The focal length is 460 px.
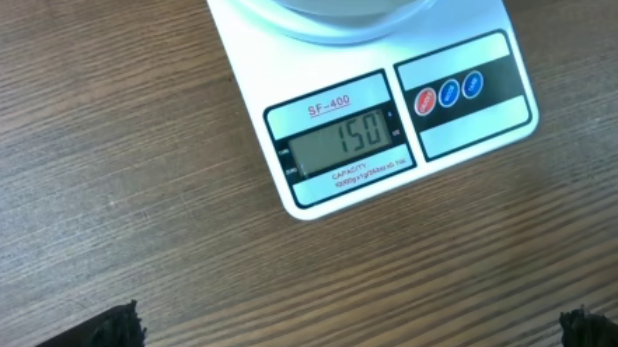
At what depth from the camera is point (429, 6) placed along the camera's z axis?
23.6cm

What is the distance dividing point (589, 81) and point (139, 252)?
28.0 cm

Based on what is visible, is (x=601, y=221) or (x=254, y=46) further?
(x=601, y=221)

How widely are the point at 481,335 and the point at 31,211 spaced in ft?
0.83

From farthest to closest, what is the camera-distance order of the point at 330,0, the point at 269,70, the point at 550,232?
the point at 550,232 > the point at 269,70 > the point at 330,0

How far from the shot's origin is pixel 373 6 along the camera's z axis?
180mm

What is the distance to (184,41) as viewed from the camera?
25.9 cm

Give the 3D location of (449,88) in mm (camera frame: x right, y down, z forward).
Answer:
(76, -46, 240)

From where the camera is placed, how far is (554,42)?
264 millimetres

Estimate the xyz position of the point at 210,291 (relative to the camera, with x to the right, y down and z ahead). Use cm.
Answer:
(-5.1, 6.3, 25.1)

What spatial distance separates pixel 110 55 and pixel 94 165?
0.06 m

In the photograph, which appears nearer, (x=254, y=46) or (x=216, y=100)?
(x=254, y=46)

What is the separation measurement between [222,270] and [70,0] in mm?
167

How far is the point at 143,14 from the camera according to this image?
26.0 cm

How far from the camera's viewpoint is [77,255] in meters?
0.25

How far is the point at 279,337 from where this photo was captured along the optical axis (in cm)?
25.0

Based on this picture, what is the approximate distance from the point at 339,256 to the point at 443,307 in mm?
66

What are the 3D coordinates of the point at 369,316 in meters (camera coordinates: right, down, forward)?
(0.034, 0.080, 0.251)

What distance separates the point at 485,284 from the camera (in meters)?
0.25

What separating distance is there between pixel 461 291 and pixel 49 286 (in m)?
0.22

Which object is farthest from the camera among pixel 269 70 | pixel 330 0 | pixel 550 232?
pixel 550 232

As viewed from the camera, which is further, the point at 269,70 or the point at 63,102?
the point at 63,102

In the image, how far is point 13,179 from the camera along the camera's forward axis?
253 millimetres
